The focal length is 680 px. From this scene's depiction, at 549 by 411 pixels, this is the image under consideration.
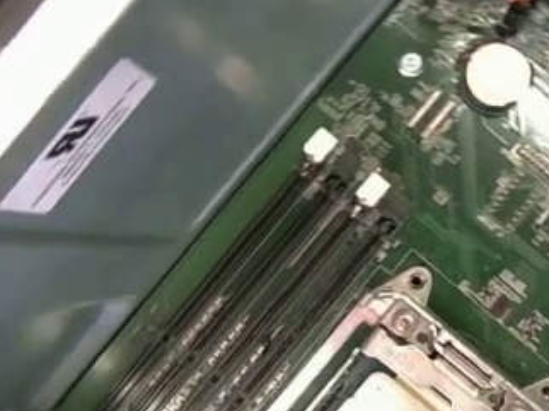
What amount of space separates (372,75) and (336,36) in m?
0.02

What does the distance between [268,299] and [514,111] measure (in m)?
0.10

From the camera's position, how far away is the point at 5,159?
0.244 ft

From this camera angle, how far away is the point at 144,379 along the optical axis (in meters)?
0.22

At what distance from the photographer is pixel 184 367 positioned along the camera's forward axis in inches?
8.70

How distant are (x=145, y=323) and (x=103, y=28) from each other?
164mm

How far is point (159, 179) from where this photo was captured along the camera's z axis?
0.16 m

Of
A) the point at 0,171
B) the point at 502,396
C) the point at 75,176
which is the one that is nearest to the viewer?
the point at 0,171

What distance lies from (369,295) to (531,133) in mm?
75

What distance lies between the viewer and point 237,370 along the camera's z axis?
0.22 m

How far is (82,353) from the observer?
0.732ft

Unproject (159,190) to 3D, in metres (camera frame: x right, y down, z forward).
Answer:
(-0.027, -0.003, 0.166)

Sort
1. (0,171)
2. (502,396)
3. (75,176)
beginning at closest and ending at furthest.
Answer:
(0,171) → (75,176) → (502,396)

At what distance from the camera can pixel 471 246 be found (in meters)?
0.21

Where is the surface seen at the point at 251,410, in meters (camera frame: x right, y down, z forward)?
(-0.007, 0.067, 0.218)

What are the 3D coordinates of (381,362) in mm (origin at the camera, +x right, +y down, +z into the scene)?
(34, 50, 209)

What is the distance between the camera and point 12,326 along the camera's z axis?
15.4 centimetres

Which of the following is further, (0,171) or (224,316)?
(224,316)

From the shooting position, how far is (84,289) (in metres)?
0.18

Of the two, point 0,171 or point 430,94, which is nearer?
point 0,171

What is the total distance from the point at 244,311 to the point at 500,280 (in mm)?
83

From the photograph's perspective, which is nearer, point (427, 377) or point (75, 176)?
point (75, 176)

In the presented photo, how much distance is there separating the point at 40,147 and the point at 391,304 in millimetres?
136
